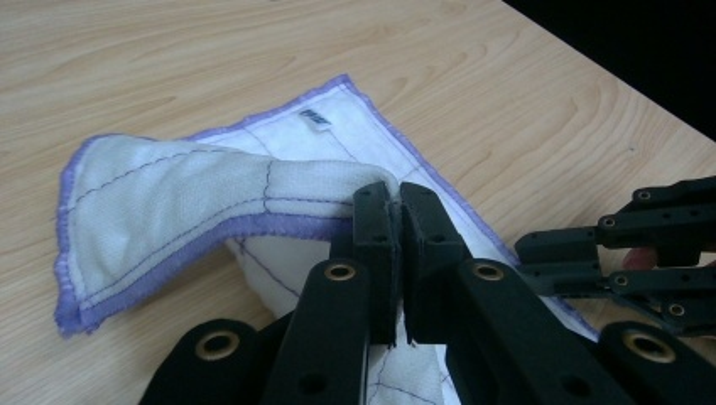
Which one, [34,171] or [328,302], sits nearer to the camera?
[328,302]

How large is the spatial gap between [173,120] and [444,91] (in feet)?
0.68

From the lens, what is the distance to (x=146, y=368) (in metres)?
0.15

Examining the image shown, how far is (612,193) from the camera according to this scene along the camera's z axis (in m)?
0.27

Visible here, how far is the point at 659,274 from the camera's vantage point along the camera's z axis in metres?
0.16

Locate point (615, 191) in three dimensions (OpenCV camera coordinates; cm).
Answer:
(19.4, -0.9, 27.4)

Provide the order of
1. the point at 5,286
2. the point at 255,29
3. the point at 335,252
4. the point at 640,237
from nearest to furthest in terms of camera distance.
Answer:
the point at 335,252
the point at 5,286
the point at 640,237
the point at 255,29

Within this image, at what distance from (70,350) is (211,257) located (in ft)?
0.22

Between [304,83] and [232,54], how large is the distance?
60 millimetres

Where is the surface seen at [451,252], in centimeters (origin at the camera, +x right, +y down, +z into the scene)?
(2.0, 1.0, 7.8)

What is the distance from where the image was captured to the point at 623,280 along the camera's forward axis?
16.8cm

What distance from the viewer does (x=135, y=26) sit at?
0.905 feet

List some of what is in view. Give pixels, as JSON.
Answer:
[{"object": "cloth", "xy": [210, 203]}]

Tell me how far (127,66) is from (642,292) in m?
0.33

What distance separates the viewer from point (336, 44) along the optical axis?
1.027ft

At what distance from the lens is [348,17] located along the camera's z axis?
1.120 feet

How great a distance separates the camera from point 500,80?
33.2 cm

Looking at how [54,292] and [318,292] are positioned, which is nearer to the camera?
[318,292]
